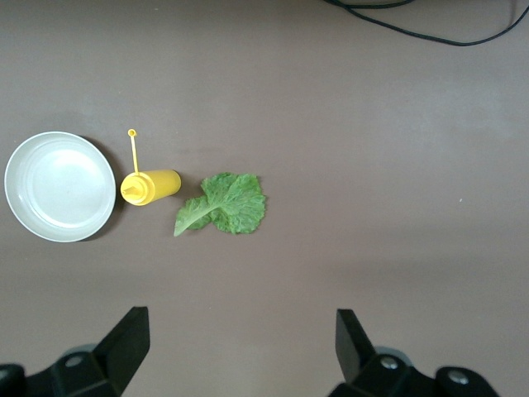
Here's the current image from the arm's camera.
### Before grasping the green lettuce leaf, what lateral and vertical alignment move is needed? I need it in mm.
Move 45 millimetres to the left and 4 millimetres up.

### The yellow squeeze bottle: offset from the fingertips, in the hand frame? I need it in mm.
Move the gripper 156 millimetres to the left, 44 millimetres up and 281 millimetres forward.

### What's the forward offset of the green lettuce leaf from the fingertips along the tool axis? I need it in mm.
Still 410 millimetres.

